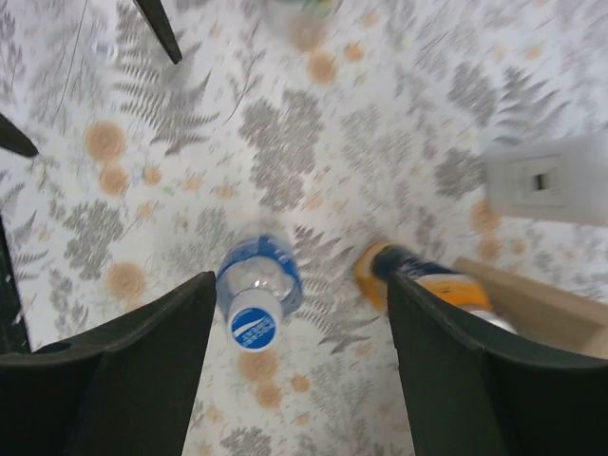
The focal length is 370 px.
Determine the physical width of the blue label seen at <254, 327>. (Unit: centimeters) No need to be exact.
2
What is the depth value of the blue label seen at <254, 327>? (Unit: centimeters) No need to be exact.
20
